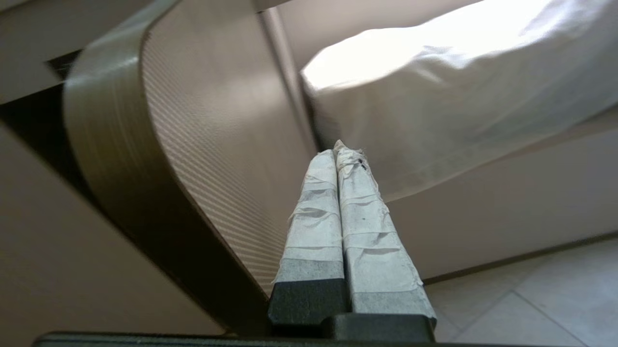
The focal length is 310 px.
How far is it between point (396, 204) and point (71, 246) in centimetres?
68.4

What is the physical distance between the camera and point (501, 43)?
1.817 feet

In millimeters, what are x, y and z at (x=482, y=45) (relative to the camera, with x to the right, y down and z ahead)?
(317, -244, 566)

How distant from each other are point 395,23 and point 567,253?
797mm

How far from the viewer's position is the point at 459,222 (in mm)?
736

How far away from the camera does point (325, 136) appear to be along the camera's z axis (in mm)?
687

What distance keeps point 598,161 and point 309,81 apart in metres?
0.64

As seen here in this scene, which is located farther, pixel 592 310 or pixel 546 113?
pixel 592 310

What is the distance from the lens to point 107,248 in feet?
2.11

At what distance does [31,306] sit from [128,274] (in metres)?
0.28

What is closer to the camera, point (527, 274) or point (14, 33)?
point (14, 33)

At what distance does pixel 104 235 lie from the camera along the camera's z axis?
2.020 feet

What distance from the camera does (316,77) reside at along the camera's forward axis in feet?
2.07

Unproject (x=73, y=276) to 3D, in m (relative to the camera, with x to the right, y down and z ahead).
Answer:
(-0.534, 0.226, 0.685)

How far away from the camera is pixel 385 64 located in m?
0.59

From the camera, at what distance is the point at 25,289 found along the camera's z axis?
69.5 centimetres

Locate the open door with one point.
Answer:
(203, 159)

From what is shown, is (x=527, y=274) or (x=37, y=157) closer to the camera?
(x=37, y=157)
